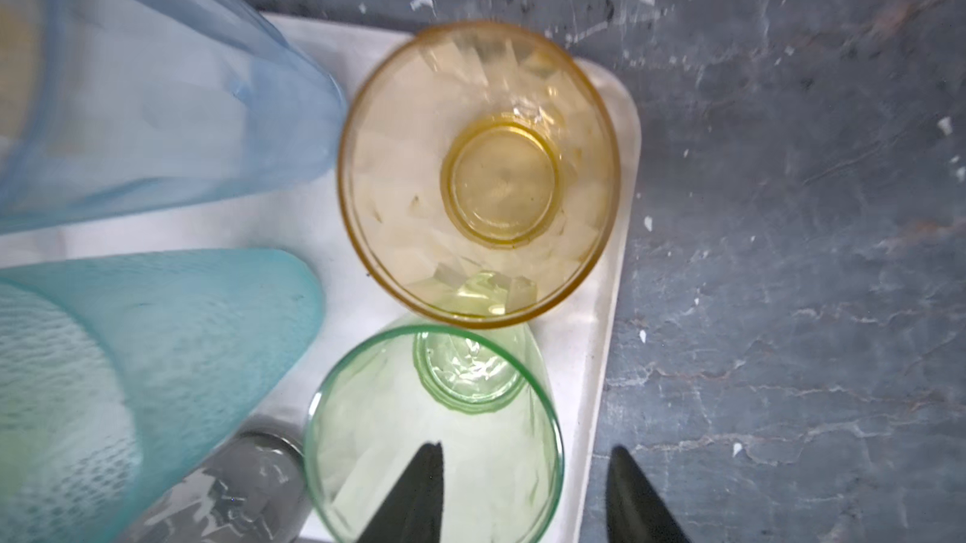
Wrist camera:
**Question:** How far forward, along the gripper's axis, is the pale blue tumbler at pixel (128, 355) from the tips of the jaws in cm? Roughly is fine.
**Answer:** 2 cm

**Question:** Project the fingertip-to-tray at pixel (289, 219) vector onto the approach axis: how long is it?
1. 13 cm
2. 20 cm
**Answer:** 1.

**Question:** Homework: in the wrist camera image, how far above or below the gripper axis is the pale blue tumbler at pixel (128, 355) in cm? Roughly is fine.
**Answer:** Up 1 cm

